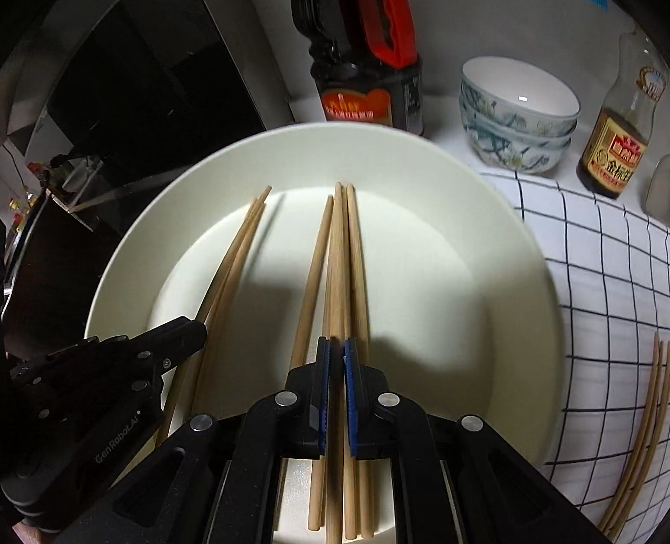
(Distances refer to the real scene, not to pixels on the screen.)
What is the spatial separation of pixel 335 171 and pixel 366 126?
0.047 metres

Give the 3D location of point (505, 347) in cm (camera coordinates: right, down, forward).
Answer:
(9.0, 3.8, 11.6)

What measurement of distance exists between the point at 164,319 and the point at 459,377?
0.221 m

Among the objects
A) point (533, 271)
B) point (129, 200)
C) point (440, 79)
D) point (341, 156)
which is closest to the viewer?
point (533, 271)

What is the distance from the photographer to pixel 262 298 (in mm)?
177

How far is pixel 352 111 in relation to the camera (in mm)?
196

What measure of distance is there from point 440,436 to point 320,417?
1.48 inches

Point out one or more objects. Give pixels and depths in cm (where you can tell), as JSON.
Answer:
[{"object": "red handle", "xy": [400, 53]}, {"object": "white plate", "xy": [529, 294], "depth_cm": 9.8}, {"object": "smaller sauce bottle", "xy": [616, 146]}, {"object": "checked cloth", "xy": [616, 272]}]

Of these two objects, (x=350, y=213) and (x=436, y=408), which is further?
(x=350, y=213)

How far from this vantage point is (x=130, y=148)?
1.009 feet

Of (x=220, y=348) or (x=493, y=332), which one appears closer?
(x=493, y=332)

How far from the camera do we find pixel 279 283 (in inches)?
7.08

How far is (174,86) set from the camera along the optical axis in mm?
209

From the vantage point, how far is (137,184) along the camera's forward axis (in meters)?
0.385

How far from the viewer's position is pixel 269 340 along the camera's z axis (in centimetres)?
16.2

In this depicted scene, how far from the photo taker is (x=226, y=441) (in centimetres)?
6.3

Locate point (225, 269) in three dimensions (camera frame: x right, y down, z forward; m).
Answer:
(-0.080, -0.003, 0.185)

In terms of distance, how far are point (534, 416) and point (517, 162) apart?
0.666 feet
